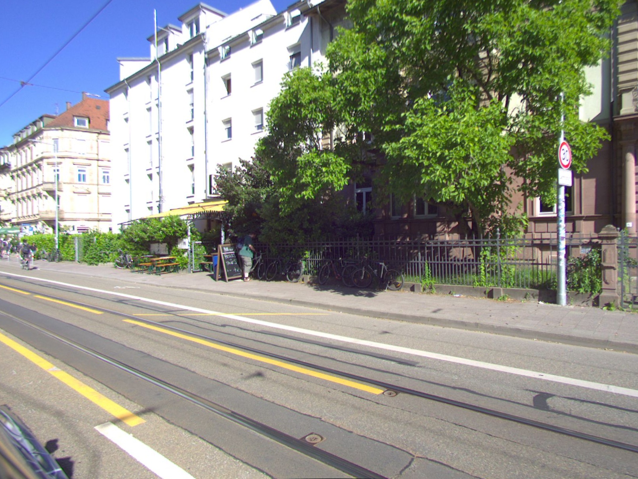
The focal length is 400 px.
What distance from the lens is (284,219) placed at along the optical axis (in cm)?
1428

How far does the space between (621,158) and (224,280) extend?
47.8 feet

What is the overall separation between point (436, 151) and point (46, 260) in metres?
32.4

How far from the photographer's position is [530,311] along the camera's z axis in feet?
26.4

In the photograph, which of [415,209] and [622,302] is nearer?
[622,302]

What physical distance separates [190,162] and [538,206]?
23669mm

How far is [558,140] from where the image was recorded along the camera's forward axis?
8593mm

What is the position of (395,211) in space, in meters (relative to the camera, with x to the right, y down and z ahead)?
(3.31, -1.17, 17.08)

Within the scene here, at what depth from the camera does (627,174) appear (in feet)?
40.1

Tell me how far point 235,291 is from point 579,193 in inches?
480

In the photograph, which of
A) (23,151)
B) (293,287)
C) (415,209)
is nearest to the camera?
(293,287)

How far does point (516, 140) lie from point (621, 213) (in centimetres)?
727

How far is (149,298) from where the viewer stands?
11333 millimetres

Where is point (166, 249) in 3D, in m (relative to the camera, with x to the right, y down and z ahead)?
(-7.57, 0.48, 20.11)

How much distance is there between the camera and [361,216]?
17.2m

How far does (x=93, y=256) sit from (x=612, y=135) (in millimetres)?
27780

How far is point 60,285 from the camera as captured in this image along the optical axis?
49.2ft

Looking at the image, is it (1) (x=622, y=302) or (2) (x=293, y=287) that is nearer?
(1) (x=622, y=302)

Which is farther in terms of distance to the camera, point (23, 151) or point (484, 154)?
point (23, 151)

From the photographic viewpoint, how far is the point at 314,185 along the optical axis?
11.1 metres

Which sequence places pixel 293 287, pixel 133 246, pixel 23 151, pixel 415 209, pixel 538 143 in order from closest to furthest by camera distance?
pixel 538 143
pixel 293 287
pixel 415 209
pixel 133 246
pixel 23 151

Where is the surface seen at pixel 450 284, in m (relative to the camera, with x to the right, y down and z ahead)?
(3.64, 1.22, 10.81)

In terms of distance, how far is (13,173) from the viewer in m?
62.8
